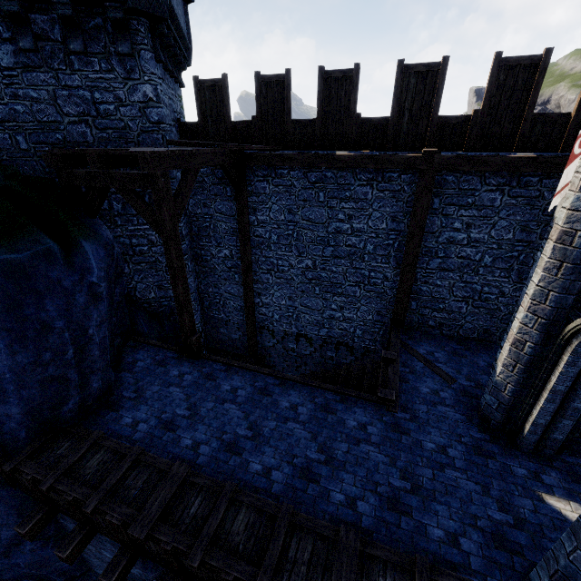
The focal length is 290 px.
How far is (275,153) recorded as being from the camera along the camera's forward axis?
26.5ft

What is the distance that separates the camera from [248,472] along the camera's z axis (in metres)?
5.19

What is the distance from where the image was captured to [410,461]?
5.36m

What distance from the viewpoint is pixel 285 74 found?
8102 millimetres

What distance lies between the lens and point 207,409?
640 centimetres

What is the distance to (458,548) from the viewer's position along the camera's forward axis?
4.21 meters

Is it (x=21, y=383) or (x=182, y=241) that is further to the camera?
(x=182, y=241)

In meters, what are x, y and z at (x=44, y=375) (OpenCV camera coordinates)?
(-4.87, 1.68, 5.76)

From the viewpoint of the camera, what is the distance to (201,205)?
9.73 metres

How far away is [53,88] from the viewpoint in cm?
691

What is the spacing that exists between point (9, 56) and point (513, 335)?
39.5 ft

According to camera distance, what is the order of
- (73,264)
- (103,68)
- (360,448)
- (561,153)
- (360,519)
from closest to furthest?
(360,519), (360,448), (73,264), (561,153), (103,68)

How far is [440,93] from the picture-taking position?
717cm

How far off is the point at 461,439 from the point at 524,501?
3.92ft

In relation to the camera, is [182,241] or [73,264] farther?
[182,241]

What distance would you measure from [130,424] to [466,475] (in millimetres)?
6545

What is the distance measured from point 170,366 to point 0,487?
3711mm

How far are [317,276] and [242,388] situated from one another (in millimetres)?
4263

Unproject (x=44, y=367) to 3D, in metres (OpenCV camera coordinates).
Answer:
(-4.86, 1.52, 5.75)

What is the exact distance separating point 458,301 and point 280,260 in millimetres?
5455

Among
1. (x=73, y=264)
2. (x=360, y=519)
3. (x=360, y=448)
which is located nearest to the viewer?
(x=360, y=519)

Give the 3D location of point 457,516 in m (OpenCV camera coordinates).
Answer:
(2.62, 3.56, 4.57)

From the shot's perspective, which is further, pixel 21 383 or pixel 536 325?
pixel 21 383
